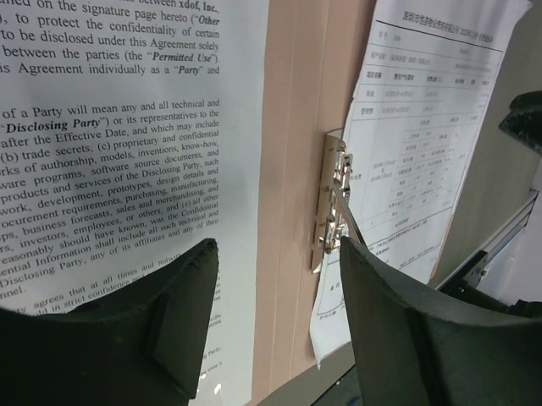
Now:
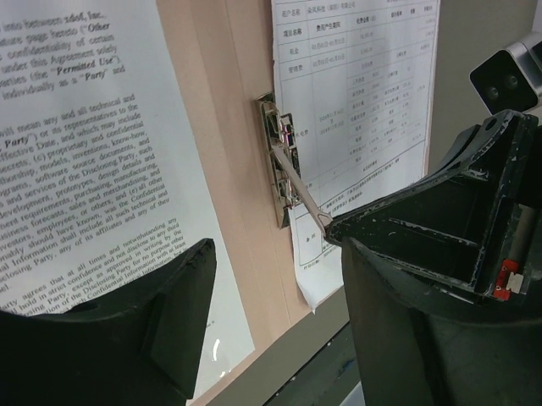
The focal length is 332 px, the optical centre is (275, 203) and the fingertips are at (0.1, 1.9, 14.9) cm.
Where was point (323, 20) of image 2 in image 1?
[401, 70]
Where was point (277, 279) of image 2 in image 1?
[293, 327]
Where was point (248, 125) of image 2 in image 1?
[311, 158]
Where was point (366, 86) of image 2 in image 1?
[418, 143]
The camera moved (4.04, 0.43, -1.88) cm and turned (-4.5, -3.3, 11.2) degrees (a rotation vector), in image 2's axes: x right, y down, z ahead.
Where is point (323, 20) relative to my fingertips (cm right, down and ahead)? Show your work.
Same point in image 1: (401, 70)
Lens distortion: small
Without the rotation = (401, 70) rotated by (4.5, 3.3, -11.2) degrees = (396, 10)
Parallax in x = 396 - 323 = 73 px
Pixels from centre = 396 - 275 = 121 px
Depth = (focal length * move right - pixels from centre * move ahead) / parallax = (332 * 4.04 - 121 * (-1.88)) / 73 = (1341.28 - (-227.48)) / 73 = 1568.76 / 73 = 21.5 cm
Right of the camera ~ 3.2 cm
Down from the camera ~ -12.0 cm
Offset = (right, down, depth) - fingertips = (3.2, -12.0, 21.5) - (0.1, 1.9, 14.9) = (3.1, -13.9, 6.6) cm
Between the fingers? no
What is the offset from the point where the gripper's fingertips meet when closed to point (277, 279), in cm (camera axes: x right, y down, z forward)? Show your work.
Same point in image 1: (293, 327)
Lens distortion: small
Without the rotation = (293, 327) rotated by (4.5, 3.3, -11.2) degrees = (332, 291)
Parallax in x = 332 - 277 = 55 px
Pixels from centre = 332 - 275 = 57 px
Depth = (focal length * move right - pixels from centre * move ahead) / parallax = (332 * 4.04 - 57 * (-1.88)) / 55 = (1341.28 - (-107.16)) / 55 = 1448.44 / 55 = 26.3 cm
Right of the camera = (x - centre x) * depth / focal length = (277 - 275) * 26.3 / 332 = 0.2 cm
Down from the camera = (y - centre y) * depth / focal length = (279 - 203) * 26.3 / 332 = 6.0 cm
Offset = (right, down, depth) - fingertips = (0.2, 6.0, 26.3) - (0.1, 1.9, 14.9) = (0.1, 4.1, 11.4) cm
Between the fingers? no
